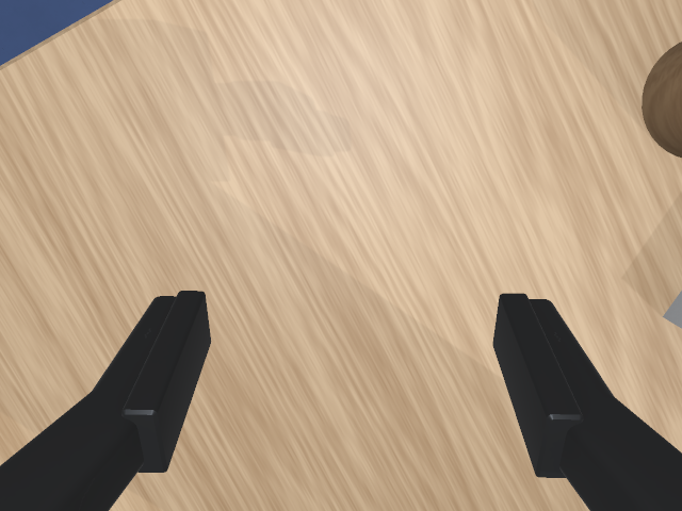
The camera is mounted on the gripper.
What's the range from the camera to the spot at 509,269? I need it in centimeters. Estimated at 20.6 centimeters.
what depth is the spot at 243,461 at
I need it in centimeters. That's 22.3 centimeters.
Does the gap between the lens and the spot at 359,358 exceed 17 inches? no
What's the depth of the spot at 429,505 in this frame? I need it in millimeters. Looks like 222 millimeters.
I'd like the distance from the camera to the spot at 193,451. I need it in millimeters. It's about 223 millimeters away.
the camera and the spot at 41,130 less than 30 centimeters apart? yes
